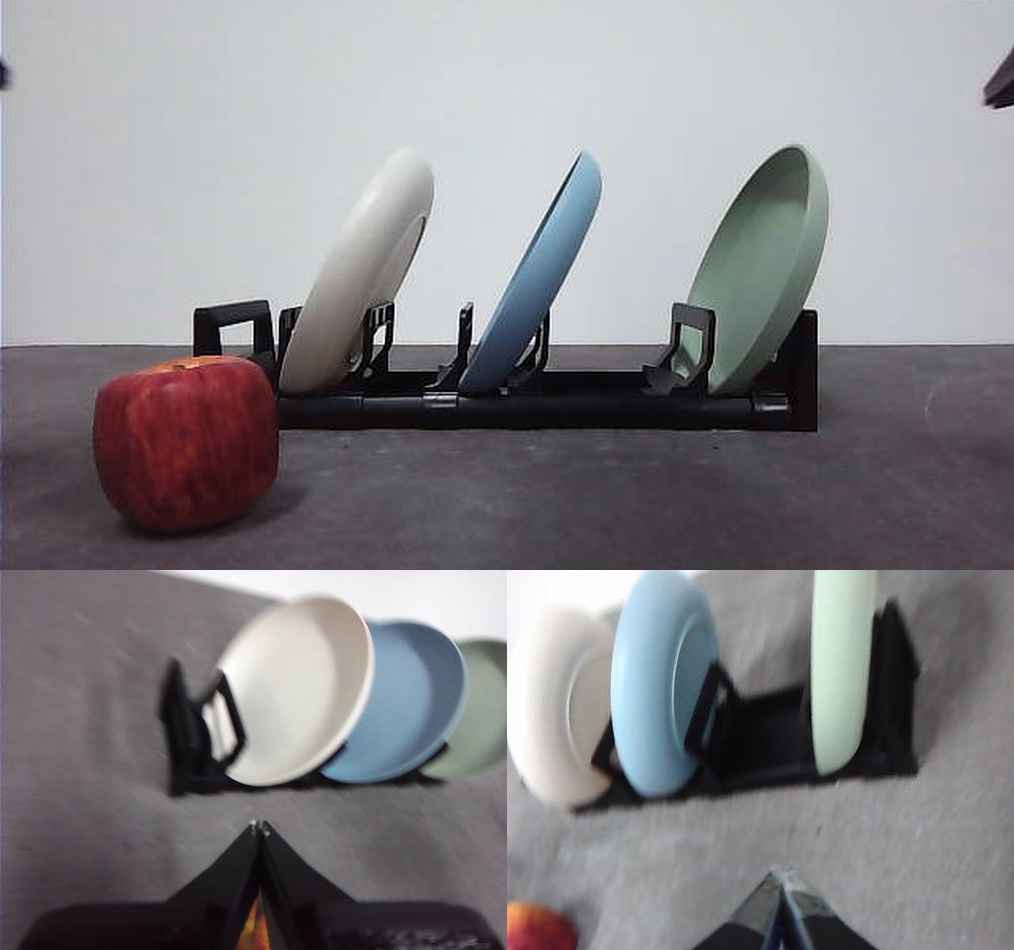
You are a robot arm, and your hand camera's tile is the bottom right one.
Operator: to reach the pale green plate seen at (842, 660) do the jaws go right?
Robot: yes
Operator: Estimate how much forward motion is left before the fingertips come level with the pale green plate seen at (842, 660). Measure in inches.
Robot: 4.9
